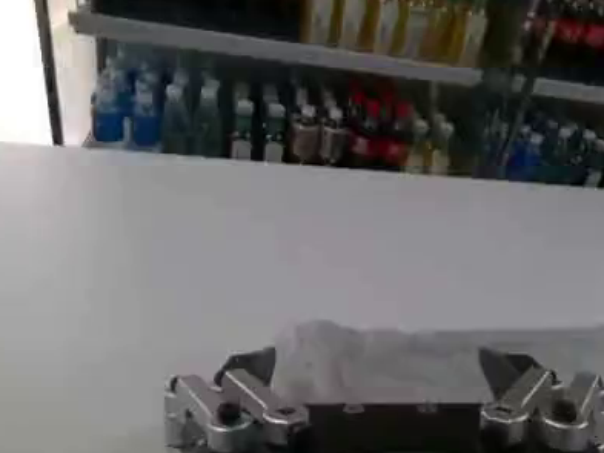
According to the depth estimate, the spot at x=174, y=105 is 44.6 in from the camera.
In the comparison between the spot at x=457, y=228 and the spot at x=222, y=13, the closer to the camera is the spot at x=457, y=228.
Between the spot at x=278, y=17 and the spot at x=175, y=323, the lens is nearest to the spot at x=175, y=323.
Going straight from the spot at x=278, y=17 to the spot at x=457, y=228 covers 34.2 in.
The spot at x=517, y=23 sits 42.3 in from the camera.
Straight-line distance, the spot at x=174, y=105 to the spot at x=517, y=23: 30.3 in.
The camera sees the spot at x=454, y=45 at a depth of 45.7 in.
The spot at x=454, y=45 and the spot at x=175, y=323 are 43.1 in apart.
